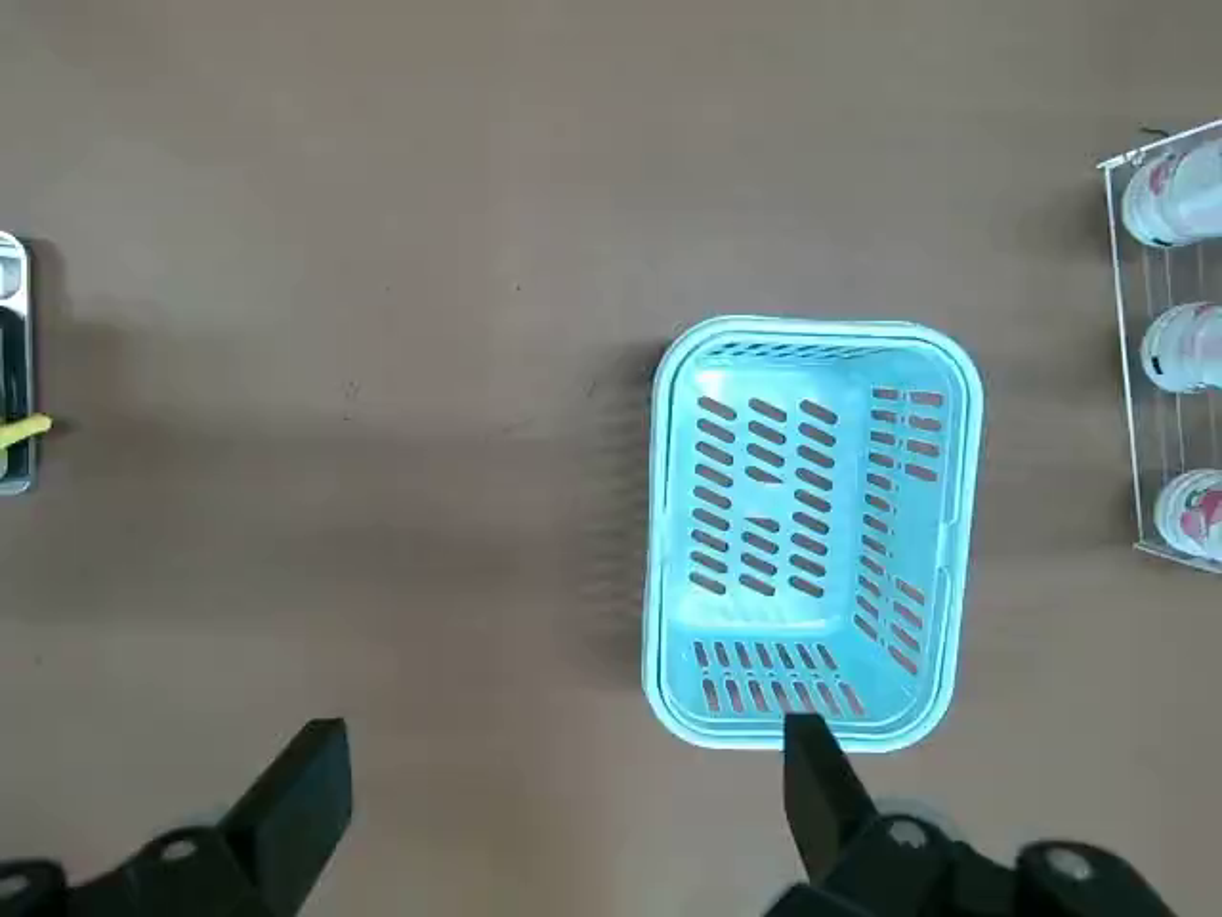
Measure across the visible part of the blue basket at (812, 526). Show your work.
Physical size ≈ 20.1 cm
Opposite edges: (647, 528), (968, 540)
Size in pixels = √((968 − 647)² + (540 − 528)²) = 321 px
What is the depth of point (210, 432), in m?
0.595
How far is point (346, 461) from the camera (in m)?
0.599
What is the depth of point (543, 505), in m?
0.605
